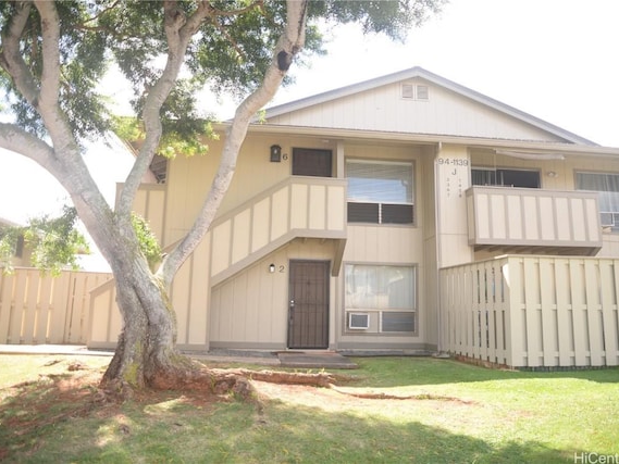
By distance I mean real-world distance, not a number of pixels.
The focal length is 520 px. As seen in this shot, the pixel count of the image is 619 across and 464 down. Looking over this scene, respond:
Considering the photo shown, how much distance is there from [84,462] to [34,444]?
0.62 m

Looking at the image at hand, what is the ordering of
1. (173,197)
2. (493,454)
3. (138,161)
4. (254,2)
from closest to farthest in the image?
(493,454) < (138,161) < (254,2) < (173,197)

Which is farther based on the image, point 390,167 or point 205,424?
point 390,167

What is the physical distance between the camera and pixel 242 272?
12934 mm

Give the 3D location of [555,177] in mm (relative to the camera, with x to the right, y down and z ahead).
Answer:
(6841, -1513, 14454)

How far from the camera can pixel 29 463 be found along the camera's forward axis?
13.1 feet

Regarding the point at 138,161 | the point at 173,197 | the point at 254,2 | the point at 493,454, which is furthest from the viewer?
the point at 173,197

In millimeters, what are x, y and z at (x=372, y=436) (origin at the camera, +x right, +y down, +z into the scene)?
(609, 1972, 5028)

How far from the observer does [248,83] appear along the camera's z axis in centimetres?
998

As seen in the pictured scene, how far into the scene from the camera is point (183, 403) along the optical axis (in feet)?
19.2

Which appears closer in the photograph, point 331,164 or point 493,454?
point 493,454

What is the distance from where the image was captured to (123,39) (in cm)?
931

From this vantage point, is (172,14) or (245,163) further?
(245,163)

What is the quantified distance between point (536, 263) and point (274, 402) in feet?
20.3

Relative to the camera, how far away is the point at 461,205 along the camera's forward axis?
43.3 feet

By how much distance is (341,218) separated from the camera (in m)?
12.4

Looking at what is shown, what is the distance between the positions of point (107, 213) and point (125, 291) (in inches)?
39.0

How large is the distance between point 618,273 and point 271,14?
8141 millimetres

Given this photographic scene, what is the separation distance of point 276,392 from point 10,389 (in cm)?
328

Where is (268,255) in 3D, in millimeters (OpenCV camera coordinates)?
(-1037, 601, 13122)

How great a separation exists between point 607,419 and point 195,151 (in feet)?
28.6

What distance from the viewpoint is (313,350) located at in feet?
42.3

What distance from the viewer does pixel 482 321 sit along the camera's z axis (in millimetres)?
10663
